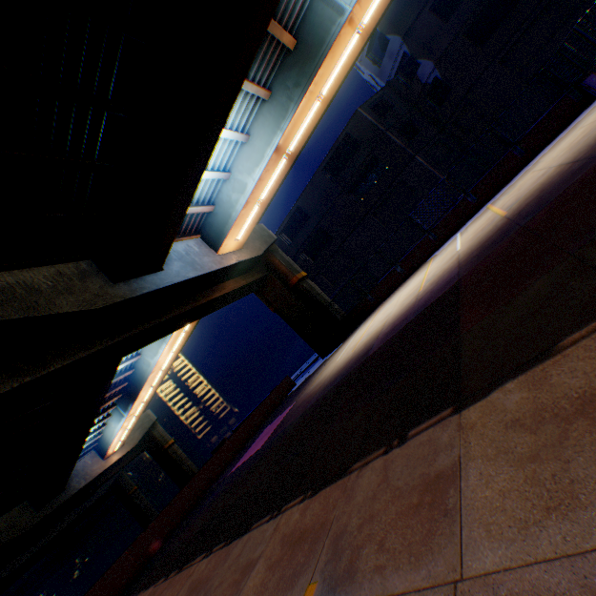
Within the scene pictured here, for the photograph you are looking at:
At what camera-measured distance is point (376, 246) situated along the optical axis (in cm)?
2709

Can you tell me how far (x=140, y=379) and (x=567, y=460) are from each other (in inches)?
952

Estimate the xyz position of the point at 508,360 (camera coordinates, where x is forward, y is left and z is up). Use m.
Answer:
(2.68, -1.86, -0.55)

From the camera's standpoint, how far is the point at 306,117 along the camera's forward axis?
12.2 metres

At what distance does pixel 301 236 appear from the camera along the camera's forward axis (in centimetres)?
2998

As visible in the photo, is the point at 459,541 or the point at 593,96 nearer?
the point at 459,541

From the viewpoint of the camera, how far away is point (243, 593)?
332 cm

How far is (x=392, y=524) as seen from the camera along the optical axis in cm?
226

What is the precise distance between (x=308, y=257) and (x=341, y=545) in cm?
2937

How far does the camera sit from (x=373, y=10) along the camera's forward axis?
10490 mm

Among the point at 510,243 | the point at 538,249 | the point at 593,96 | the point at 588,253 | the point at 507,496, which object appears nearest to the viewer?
the point at 507,496

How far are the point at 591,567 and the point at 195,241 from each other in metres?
15.4

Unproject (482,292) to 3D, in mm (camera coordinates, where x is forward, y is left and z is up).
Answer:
(4693, -2841, 94)

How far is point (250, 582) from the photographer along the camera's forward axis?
3406 millimetres

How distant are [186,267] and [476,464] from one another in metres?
12.9

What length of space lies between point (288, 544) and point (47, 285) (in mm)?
9886

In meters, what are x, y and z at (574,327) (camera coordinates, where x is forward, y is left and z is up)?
(2.31, -2.11, -0.22)

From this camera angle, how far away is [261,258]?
64.6ft

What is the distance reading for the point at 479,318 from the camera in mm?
3984

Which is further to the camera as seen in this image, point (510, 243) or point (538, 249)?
point (510, 243)

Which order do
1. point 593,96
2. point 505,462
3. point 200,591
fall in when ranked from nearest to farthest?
point 505,462 → point 200,591 → point 593,96

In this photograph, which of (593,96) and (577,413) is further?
(593,96)

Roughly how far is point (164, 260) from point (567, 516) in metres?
12.7
